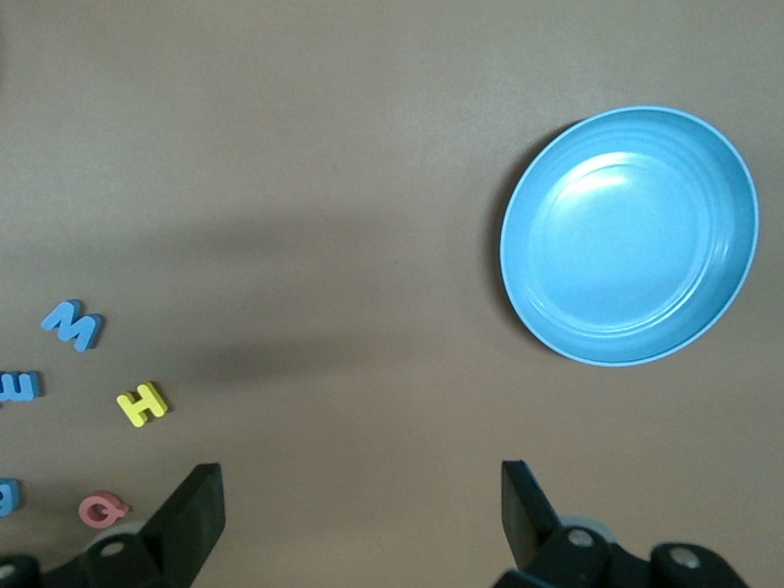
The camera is 38cm above the table.
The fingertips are 23cm off the table.
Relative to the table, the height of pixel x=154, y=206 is 0cm.
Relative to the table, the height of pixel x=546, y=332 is 2cm.
